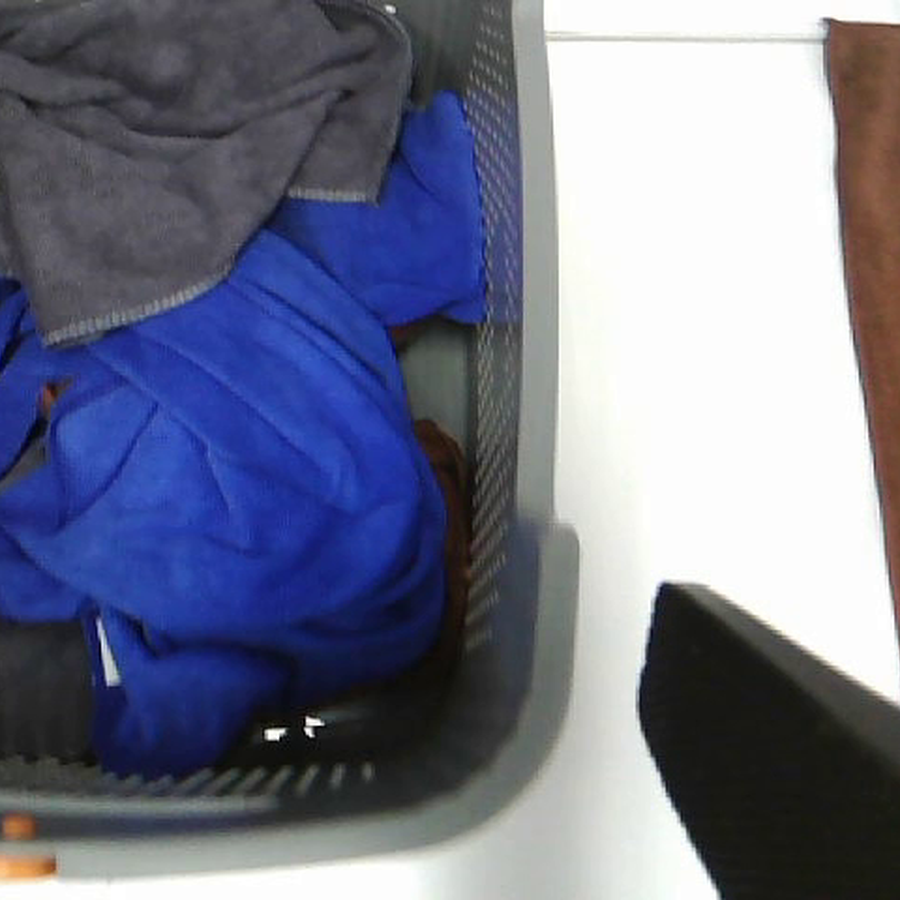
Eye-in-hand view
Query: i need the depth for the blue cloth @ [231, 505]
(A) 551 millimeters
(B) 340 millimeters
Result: (B) 340 millimeters
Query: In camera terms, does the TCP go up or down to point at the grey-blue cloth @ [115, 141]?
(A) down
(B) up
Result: (B) up
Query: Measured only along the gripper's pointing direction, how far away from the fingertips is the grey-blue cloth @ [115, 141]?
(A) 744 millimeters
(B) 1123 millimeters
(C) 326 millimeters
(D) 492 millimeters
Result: (C) 326 millimeters
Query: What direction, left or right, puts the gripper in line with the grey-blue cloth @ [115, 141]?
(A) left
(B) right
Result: (A) left
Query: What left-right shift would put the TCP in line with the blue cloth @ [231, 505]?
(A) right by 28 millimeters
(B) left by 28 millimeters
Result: (B) left by 28 millimeters
